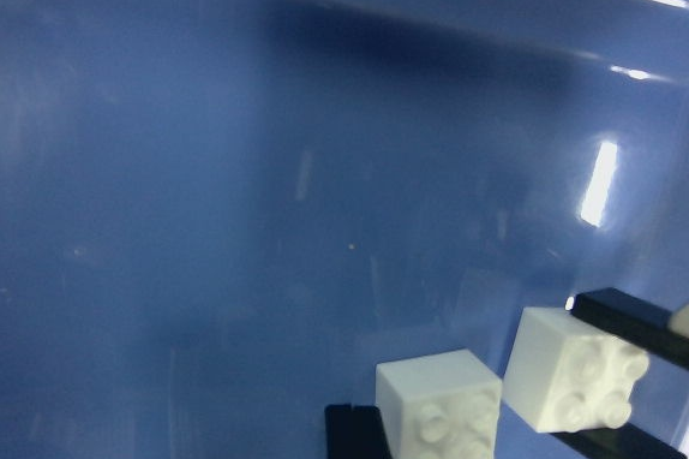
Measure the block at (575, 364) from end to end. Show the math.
Physical span ≈ 3.5 cm
Edge pixels: (550, 432), (591, 325)
Apparent span = √((591 − 550)² + (432 − 325)²) = 115 px
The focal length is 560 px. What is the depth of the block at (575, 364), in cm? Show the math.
Distance from the camera = focal length × physical span / apparent span = 560 × 3.5 / 115 = 17.0 cm
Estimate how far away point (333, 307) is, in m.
0.16
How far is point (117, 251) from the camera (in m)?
0.14
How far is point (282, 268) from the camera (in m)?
0.15
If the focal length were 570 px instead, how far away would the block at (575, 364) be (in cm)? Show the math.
Distance from the camera = focal length × physical span / apparent span = 570 × 3.5 / 115 = 17.3 cm
